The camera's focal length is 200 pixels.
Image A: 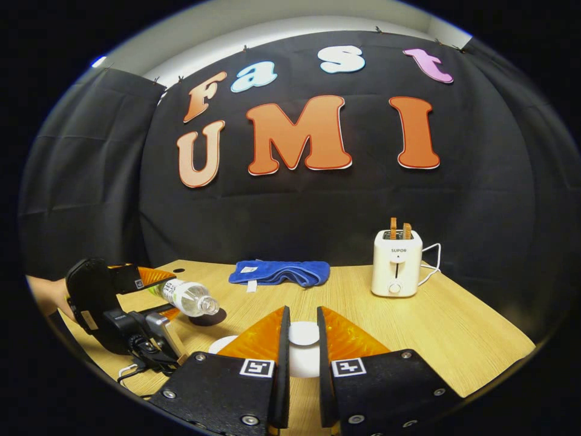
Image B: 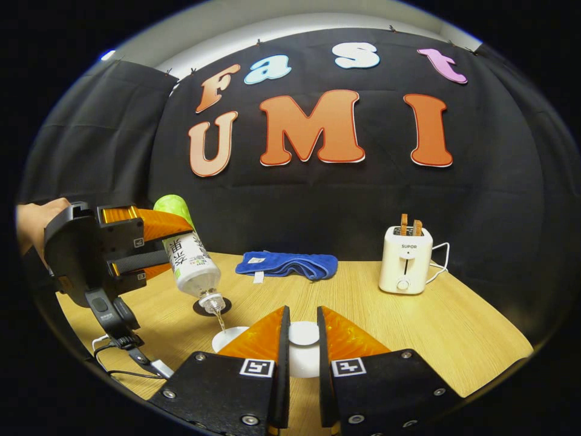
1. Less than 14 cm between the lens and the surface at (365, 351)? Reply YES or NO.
YES
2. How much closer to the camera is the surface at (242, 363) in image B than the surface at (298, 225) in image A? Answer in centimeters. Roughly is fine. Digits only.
63
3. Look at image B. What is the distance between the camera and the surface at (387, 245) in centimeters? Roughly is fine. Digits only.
42
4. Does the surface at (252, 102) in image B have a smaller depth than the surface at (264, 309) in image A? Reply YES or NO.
NO
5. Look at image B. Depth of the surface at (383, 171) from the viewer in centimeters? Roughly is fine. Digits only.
55
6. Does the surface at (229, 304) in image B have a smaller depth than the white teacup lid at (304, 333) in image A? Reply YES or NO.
NO
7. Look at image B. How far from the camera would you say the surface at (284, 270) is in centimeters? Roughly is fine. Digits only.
61
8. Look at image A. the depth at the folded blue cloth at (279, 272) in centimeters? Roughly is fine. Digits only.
61
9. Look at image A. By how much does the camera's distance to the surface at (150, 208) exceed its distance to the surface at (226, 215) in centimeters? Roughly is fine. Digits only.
15
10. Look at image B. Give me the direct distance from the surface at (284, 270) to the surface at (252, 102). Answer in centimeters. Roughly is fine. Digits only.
79
